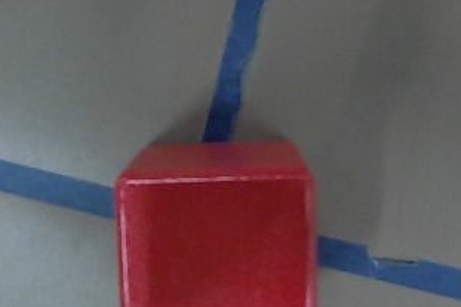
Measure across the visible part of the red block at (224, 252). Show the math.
Real size ≈ 4.8 cm
Edge pixels: (118, 255), (314, 251)
Apparent size = √((314 − 118)² + (255 − 251)²) = 196 px
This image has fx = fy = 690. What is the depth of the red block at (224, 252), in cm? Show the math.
Distance = focal length × real size / apparent size = 690 × 4.8 / 196 = 16.9 cm
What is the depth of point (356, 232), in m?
0.22
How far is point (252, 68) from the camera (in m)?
0.21
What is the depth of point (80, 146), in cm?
21.8
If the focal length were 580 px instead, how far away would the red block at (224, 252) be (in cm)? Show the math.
Distance = focal length × real size / apparent size = 580 × 4.8 / 196 = 14.2 cm
